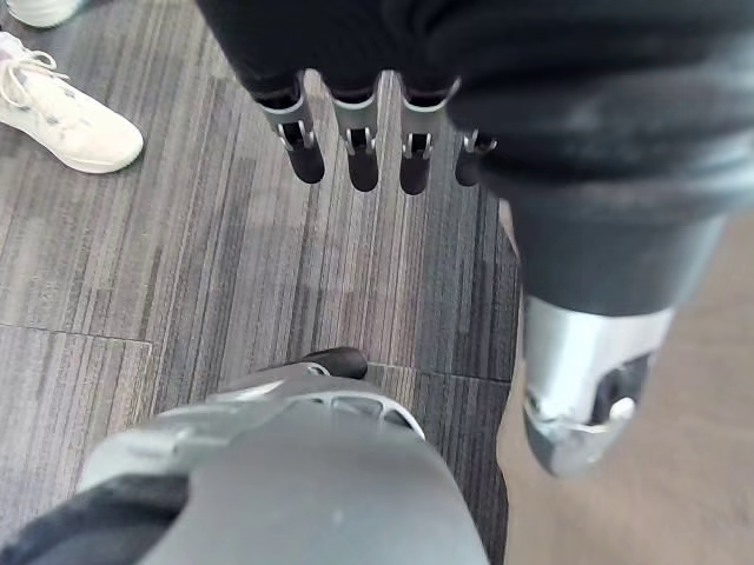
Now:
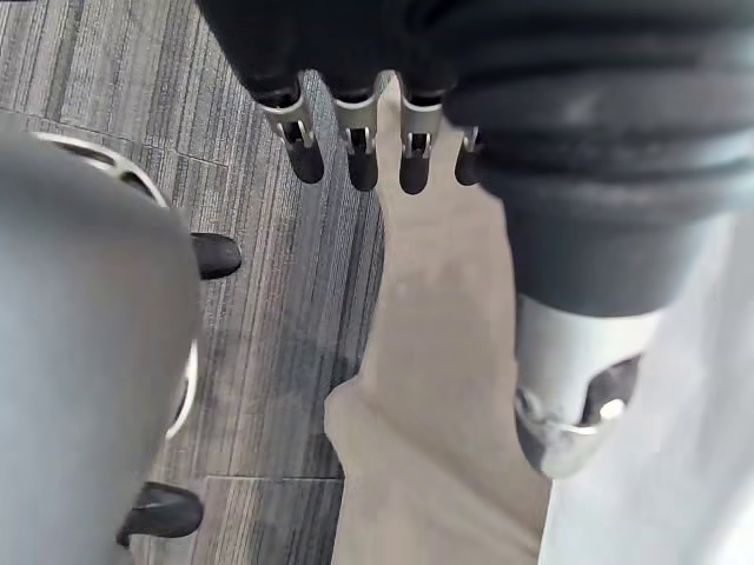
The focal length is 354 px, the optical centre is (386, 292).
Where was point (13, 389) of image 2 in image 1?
out of view
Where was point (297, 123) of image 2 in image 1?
on the gripper
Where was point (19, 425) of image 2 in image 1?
out of view
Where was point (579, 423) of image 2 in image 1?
on the gripper
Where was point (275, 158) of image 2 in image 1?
hidden
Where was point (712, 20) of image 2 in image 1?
on the gripper
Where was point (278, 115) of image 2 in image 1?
on the gripper
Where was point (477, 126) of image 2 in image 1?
on the gripper
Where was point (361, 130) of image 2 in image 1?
on the gripper
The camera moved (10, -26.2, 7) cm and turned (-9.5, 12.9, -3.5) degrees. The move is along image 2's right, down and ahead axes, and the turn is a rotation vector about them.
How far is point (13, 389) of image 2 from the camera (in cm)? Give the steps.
Same point in image 1: out of view, so can't triangulate
Depth: about 8.0 cm
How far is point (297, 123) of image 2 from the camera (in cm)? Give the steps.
Same point in image 1: it moves with the camera, so can't triangulate
Depth: about 13.0 cm
